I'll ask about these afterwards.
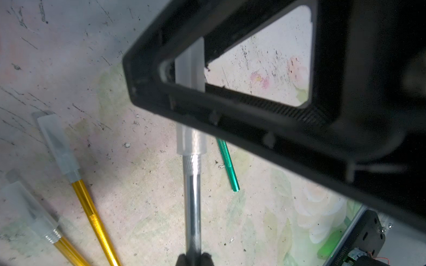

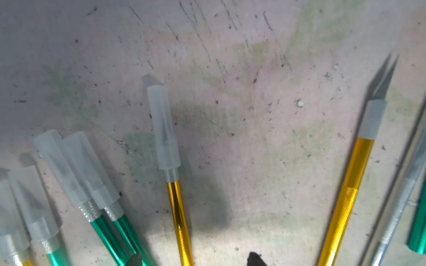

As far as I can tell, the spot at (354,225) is 120 millimeters from the camera.
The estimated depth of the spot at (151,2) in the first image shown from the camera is 162 millimeters.
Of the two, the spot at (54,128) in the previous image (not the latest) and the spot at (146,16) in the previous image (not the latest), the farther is the spot at (146,16) in the previous image (not the latest).
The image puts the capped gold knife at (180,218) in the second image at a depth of 99 millimeters.
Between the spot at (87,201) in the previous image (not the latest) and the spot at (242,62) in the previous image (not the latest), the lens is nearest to the spot at (87,201) in the previous image (not the latest).
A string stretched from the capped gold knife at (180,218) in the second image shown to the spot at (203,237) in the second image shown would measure 21 millimeters.
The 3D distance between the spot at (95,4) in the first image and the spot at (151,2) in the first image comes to 45 millimeters.
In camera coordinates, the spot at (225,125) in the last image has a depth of 103 millimeters.
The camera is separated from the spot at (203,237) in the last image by 107 millimeters.
